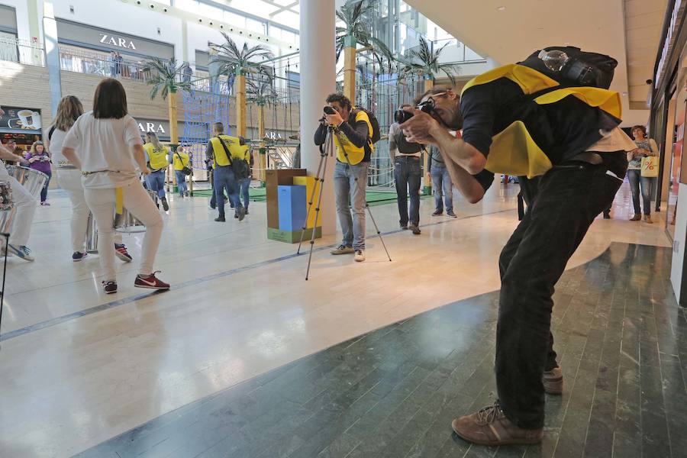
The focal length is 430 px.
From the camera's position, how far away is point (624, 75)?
42.0 ft

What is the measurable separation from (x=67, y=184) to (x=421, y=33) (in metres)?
17.1

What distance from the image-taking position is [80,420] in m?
1.65

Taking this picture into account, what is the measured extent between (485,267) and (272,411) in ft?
9.38

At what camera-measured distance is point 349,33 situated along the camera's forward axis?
35.0ft

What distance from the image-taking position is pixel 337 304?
2967 millimetres

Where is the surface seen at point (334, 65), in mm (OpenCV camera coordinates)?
(-111, -2065, 5469)

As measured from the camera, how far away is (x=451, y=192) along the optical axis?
7.82 metres

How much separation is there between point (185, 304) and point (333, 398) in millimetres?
1574

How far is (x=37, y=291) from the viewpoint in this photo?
10.8ft

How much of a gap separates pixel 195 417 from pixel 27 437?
0.58m

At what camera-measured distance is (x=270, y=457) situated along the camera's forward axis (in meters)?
1.44

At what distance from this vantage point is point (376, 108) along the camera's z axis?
1547 centimetres

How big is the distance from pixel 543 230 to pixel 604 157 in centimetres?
30

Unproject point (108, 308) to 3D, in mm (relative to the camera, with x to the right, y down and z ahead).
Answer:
(-1581, 532, 2920)

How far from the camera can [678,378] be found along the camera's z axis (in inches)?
77.2

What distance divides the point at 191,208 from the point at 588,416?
27.6 ft

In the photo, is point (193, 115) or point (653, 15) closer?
point (653, 15)

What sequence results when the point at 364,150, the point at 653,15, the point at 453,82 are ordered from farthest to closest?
the point at 453,82 → the point at 653,15 → the point at 364,150

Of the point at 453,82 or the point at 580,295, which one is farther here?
the point at 453,82

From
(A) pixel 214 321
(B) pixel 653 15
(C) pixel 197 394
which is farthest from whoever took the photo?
(B) pixel 653 15

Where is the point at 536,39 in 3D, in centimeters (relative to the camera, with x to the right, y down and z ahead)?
(430, -423, 966)

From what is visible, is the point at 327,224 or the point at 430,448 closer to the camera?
the point at 430,448
